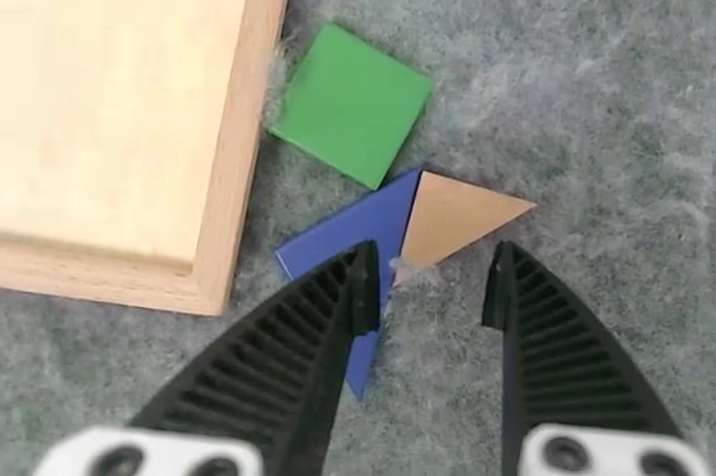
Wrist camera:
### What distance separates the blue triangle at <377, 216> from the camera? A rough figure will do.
Around 16 cm.

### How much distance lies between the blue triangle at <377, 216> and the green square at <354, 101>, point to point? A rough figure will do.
Around 3 cm.

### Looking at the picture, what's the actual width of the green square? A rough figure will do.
Around 4 cm.

